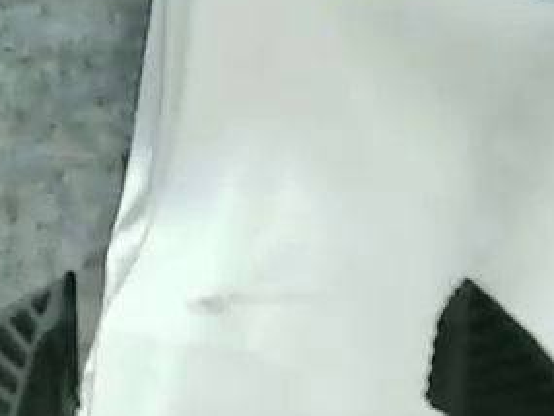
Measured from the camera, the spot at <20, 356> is 10.9cm away.
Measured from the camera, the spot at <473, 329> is 11.9cm away.
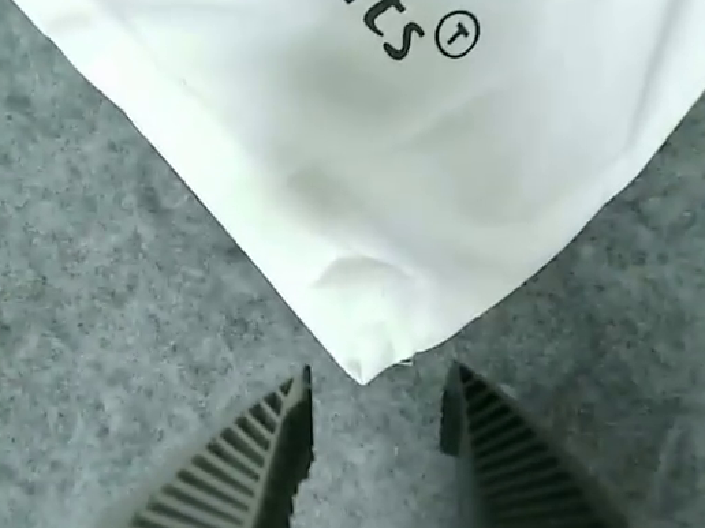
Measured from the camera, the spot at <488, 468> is 9.6cm away.
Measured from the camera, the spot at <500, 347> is 16.9cm away.
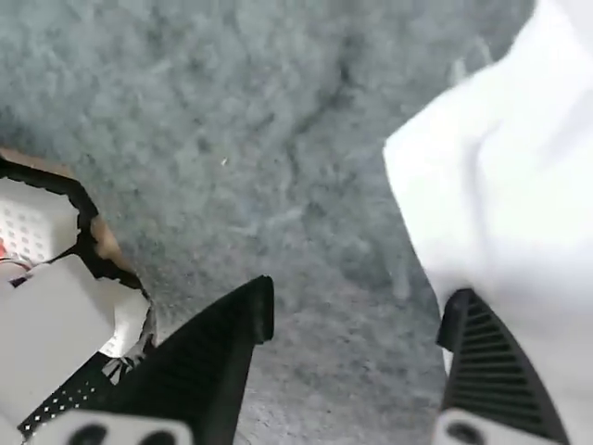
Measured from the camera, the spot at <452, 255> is 11.7cm away.
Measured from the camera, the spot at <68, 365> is 17.4cm away.
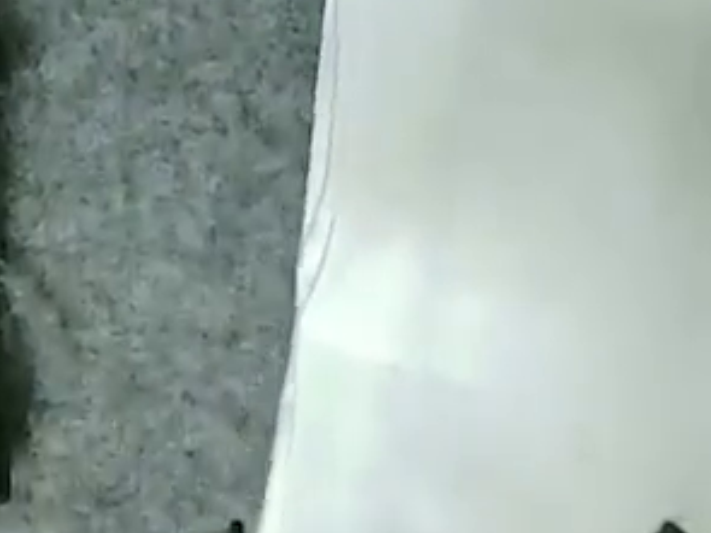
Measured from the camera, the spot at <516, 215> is 17.3cm away.
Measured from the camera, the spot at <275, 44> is 16.9cm away.
